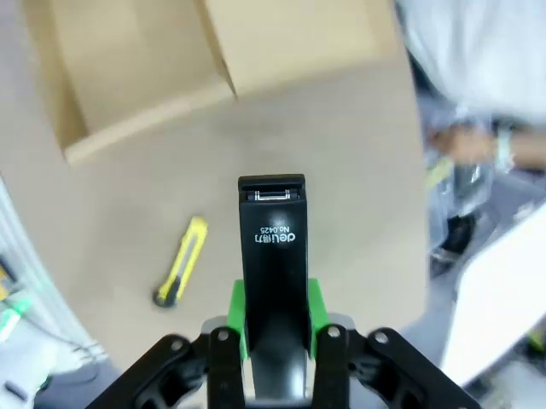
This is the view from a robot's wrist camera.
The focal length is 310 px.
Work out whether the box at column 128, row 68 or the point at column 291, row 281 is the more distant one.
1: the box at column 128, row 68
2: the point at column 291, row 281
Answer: 1: the box at column 128, row 68
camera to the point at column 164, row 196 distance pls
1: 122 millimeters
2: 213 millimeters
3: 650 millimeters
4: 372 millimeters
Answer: 4: 372 millimeters
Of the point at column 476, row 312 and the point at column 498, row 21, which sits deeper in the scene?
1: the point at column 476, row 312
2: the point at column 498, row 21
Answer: 1: the point at column 476, row 312
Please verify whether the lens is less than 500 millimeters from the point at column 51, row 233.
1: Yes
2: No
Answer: 1: Yes
